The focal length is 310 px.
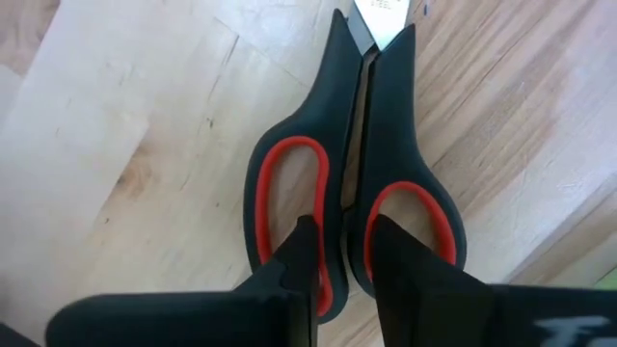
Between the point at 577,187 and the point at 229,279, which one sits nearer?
the point at 577,187

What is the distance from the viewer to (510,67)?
8.8 centimetres

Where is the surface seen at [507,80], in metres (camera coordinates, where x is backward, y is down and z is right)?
(-0.089, -0.028, 0.056)

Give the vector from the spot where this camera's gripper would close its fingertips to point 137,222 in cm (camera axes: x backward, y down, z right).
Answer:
(-0.4, -0.2, -7.4)

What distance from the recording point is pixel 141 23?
9.6 cm

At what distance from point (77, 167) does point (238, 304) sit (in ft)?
0.352

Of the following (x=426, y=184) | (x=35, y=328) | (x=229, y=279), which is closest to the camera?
(x=35, y=328)

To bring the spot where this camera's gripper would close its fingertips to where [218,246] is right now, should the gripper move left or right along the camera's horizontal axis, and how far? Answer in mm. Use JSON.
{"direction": "left", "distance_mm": 44}

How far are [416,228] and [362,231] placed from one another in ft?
0.062

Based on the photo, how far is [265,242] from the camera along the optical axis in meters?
0.102

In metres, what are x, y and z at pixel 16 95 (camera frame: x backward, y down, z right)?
(-0.106, -0.028, -0.101)

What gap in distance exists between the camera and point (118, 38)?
0.098m

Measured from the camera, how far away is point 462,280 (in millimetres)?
63

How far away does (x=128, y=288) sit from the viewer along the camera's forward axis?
121 millimetres

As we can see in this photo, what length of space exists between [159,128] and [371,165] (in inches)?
2.78

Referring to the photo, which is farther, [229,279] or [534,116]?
[229,279]

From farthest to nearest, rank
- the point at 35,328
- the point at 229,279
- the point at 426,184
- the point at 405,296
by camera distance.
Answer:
1. the point at 229,279
2. the point at 426,184
3. the point at 405,296
4. the point at 35,328

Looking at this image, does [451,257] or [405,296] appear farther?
[451,257]

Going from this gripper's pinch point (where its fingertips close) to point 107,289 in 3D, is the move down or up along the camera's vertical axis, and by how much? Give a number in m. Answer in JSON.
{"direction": "down", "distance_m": 0.025}

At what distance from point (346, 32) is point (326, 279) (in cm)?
7.5

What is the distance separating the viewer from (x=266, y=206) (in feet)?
0.329

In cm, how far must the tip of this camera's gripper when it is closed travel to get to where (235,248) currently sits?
3.8

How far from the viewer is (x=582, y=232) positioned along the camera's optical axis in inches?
3.83

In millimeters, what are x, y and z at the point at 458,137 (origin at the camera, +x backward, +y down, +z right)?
(-94, -12, 45)

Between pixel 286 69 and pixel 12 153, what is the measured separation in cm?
10.4

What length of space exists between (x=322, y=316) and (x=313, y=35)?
3.54 inches

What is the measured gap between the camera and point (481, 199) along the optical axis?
0.098 metres
